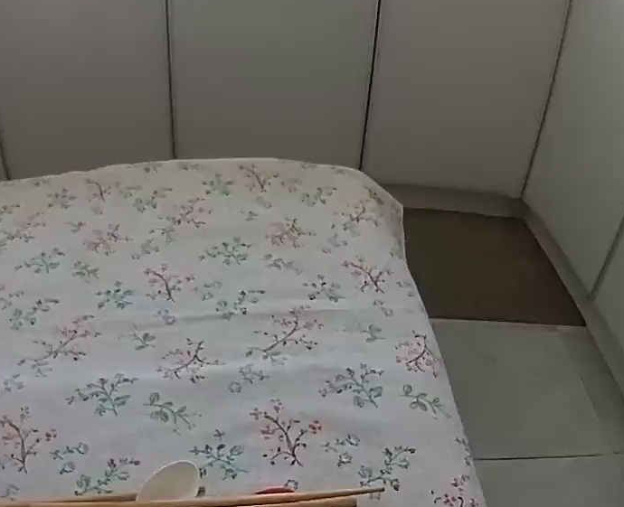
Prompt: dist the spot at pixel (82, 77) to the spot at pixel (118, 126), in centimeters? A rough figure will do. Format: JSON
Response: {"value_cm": 14}

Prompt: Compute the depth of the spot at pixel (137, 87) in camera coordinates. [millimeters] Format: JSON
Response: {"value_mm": 1088}

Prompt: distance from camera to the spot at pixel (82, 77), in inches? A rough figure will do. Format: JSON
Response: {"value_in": 42}

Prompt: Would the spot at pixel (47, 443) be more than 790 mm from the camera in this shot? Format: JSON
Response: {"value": false}

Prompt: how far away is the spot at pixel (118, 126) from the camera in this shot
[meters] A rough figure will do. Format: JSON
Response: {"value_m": 1.13}

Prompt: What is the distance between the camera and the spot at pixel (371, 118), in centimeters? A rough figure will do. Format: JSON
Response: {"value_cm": 117}

